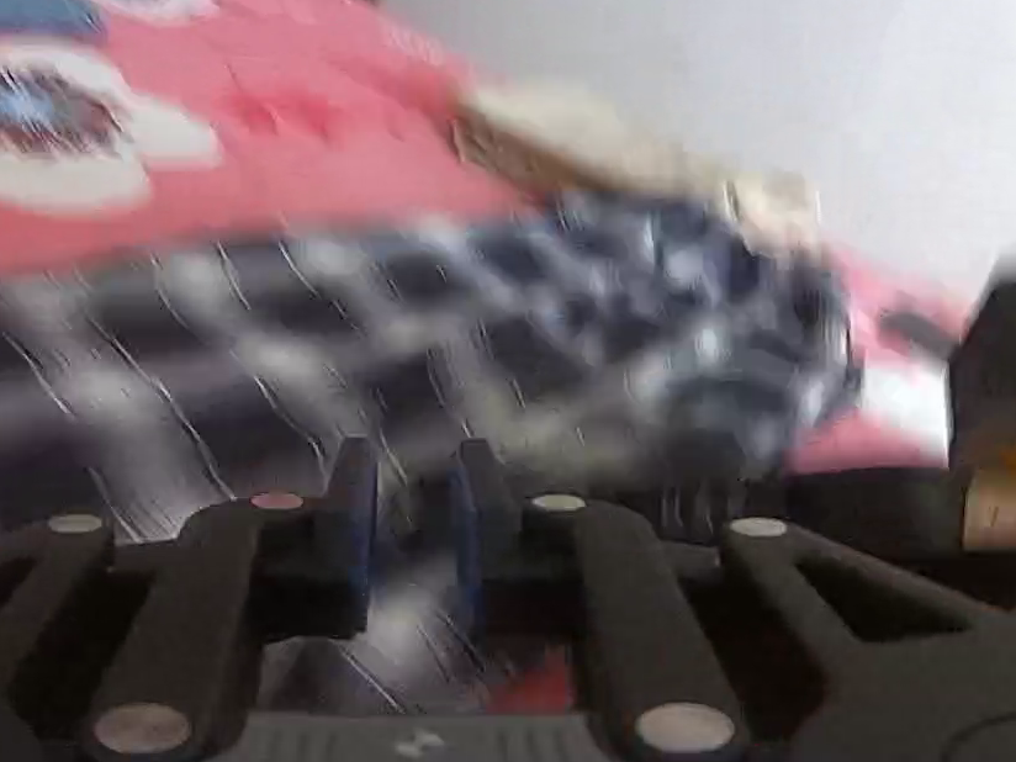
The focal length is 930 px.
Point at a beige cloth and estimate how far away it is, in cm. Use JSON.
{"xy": [540, 133], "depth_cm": 63.6}
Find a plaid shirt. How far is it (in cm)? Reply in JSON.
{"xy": [594, 334], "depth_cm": 36.8}
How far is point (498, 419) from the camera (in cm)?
30.4
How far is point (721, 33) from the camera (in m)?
1.564
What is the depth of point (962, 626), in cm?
6.5
